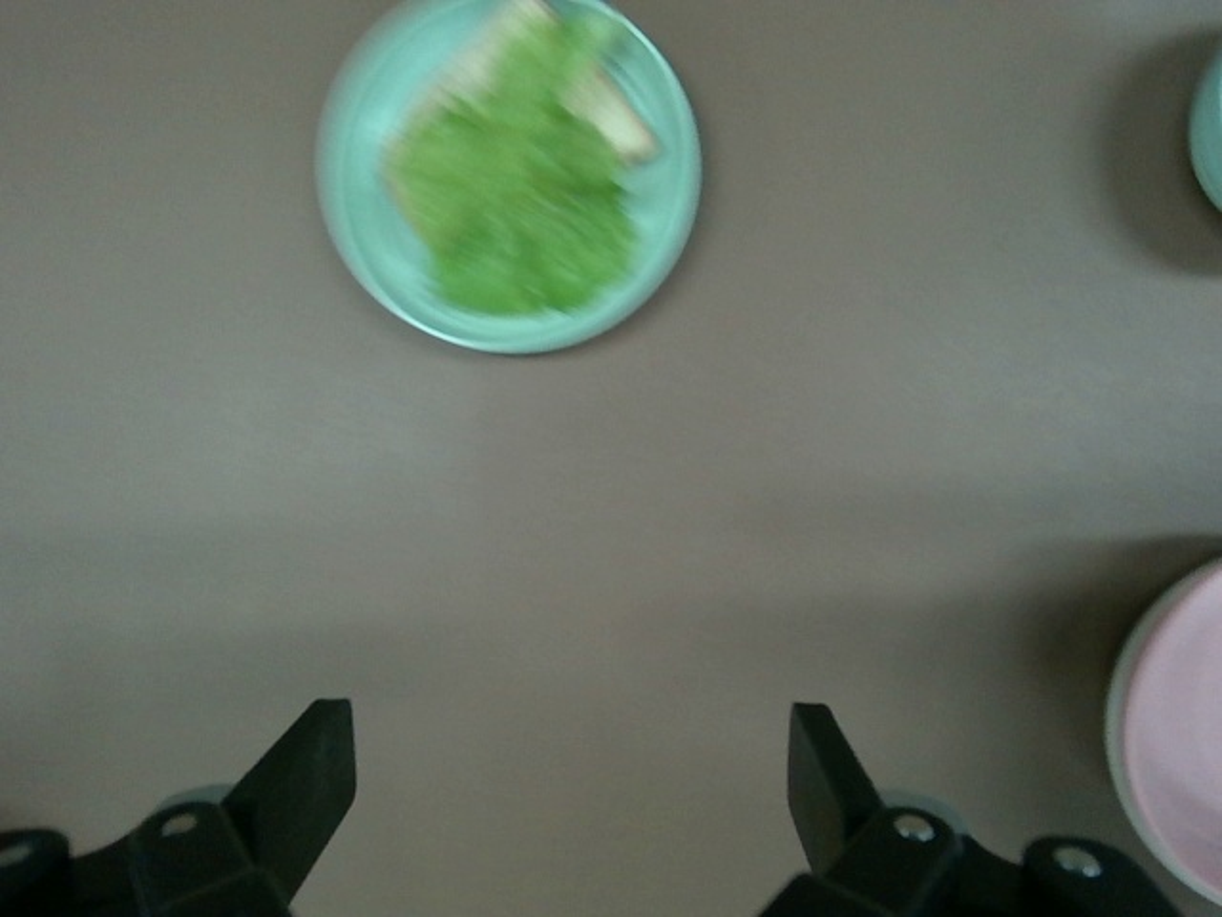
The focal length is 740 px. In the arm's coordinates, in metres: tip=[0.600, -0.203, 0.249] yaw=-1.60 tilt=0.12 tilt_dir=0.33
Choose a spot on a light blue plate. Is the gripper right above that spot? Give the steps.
Light blue plate: pixel (409, 46)
Going straight down, the gripper lands at: (619, 589)
Offset right in the picture: about -0.107 m
Offset up in the picture: about 0.299 m
Picture right, in the arm's axes = (cos(yaw), sin(yaw)) = (cos(-1.60), sin(-1.60)) = (-0.029, -1.000)
Picture up, in the arm's axes = (-sin(yaw), cos(yaw)) = (1.000, -0.029)
Move = offset right * picture right + offset up * picture up = -0.107 * (-0.029, -1.000) + 0.299 * (1.000, -0.029) = (0.302, 0.098) m
Target = tip + move = (0.600, -0.203) + (0.302, 0.098) = (0.902, -0.105) m
Length of the move = sqrt(0.302^2 + 0.098^2) = 0.318 m
Lined up (within 0.02 m)? 0.318 >= 0.02, so no
